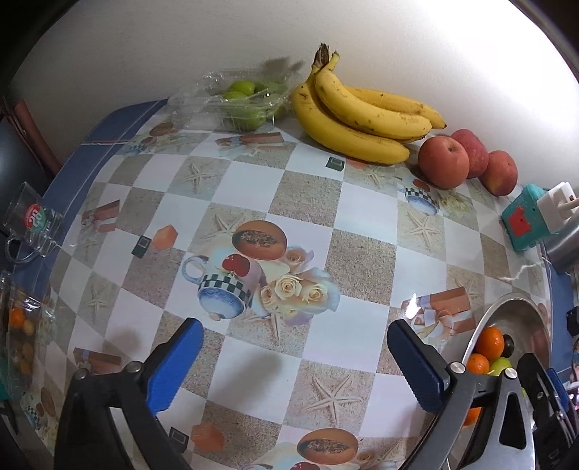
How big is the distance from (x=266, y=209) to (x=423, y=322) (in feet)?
0.632

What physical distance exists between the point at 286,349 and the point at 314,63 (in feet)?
1.122

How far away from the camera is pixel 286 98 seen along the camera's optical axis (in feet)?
0.795

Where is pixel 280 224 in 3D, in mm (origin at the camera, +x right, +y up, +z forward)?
(-13, 29, 216)

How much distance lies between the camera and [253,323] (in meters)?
0.180

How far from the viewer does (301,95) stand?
0.775ft

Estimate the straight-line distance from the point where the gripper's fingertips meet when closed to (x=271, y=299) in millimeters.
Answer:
61

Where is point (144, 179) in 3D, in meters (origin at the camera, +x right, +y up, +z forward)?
(-0.201, 0.102, 0.240)

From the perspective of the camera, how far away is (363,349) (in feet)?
0.563

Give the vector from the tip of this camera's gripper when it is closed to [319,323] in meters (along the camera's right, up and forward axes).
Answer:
(0.022, -0.023, 0.050)

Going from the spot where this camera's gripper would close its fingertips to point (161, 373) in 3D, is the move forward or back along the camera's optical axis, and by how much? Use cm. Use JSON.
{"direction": "back", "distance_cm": 6.7}

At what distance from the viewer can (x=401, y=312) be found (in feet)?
0.601

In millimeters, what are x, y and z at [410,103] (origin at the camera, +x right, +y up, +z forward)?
(160, 206, 221)

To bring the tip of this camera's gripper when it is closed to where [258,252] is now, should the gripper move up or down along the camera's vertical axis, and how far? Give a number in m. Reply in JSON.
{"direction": "up", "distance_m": 0.037}

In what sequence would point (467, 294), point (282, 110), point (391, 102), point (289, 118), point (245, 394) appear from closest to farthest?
point (245, 394) < point (467, 294) < point (391, 102) < point (282, 110) < point (289, 118)

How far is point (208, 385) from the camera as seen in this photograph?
15.6 cm

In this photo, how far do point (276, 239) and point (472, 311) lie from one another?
22.9 cm

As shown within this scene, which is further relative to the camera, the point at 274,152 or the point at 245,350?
the point at 274,152

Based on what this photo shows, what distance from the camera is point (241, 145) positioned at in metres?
0.263

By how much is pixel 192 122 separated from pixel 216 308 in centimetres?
30.5

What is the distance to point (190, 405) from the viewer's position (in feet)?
0.480

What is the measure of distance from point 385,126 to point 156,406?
0.995 feet

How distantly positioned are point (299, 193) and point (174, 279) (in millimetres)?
154

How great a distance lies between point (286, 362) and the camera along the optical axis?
0.550 ft

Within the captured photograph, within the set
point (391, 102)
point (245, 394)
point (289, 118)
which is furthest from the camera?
point (289, 118)

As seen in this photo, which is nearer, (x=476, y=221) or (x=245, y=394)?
(x=245, y=394)

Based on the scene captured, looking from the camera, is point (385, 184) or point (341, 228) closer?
point (341, 228)
